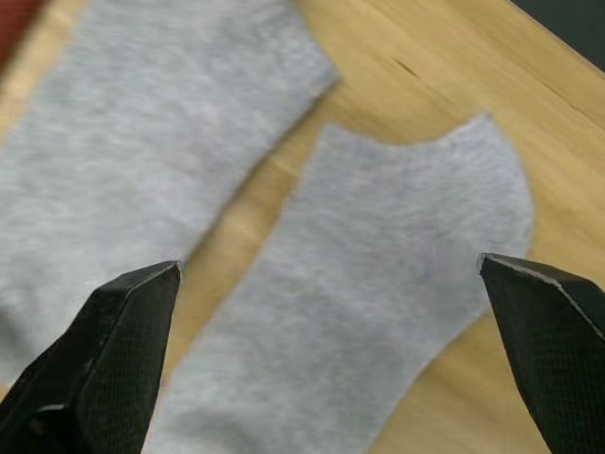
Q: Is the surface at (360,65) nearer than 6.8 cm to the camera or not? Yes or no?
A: no
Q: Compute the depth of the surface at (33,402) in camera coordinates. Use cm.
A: 5.6 cm
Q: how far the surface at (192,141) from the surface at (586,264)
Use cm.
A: 16.9 cm
